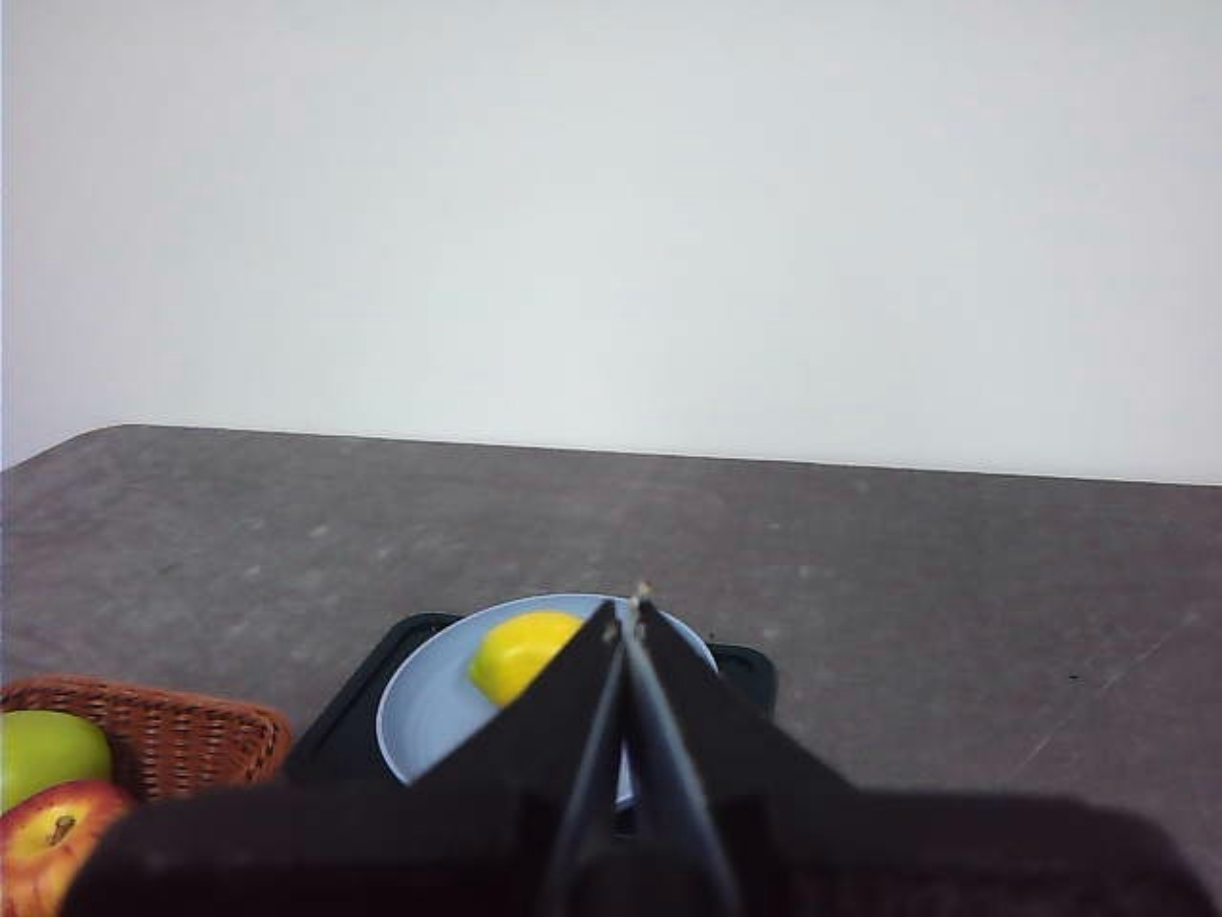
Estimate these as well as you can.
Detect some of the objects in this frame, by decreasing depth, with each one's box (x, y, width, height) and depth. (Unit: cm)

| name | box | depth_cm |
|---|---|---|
| light blue plate | [376, 594, 340, 212] | 51.6 |
| black tray | [283, 613, 494, 170] | 50.9 |
| yellow lemon | [468, 609, 116, 98] | 48.6 |
| brown wicker basket | [0, 674, 290, 126] | 46.7 |
| green apple | [0, 711, 113, 101] | 42.3 |
| red apple | [0, 779, 134, 138] | 37.1 |

